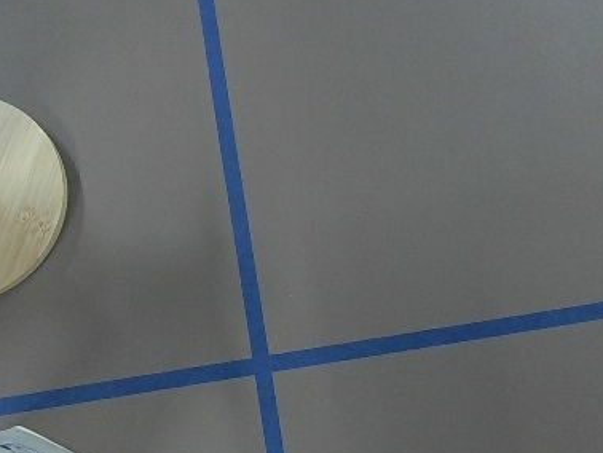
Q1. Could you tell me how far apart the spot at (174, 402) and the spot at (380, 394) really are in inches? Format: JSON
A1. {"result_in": 5}

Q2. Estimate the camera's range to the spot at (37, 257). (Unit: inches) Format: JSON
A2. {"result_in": 17}

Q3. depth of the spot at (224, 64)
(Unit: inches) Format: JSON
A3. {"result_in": 18}

